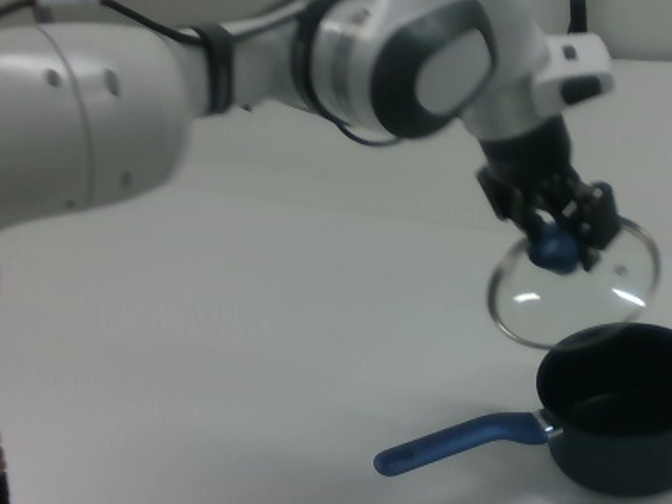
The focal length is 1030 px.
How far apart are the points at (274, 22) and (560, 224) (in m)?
0.302
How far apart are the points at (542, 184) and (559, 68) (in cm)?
11.7
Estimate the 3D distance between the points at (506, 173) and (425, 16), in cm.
18.7
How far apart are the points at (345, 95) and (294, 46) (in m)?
0.067
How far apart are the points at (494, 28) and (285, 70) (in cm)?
16.2
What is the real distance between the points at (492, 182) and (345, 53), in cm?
25.4
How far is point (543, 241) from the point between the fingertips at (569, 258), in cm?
3.0
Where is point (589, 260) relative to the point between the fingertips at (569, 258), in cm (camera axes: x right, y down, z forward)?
1.4, 0.2, -3.6
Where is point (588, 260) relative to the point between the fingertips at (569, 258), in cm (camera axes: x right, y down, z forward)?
1.2, 0.2, -3.8
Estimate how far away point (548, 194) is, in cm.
89.2
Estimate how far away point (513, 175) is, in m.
0.863
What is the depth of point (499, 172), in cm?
87.0
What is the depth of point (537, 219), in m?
0.968
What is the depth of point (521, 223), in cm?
95.6
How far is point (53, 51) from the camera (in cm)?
56.9
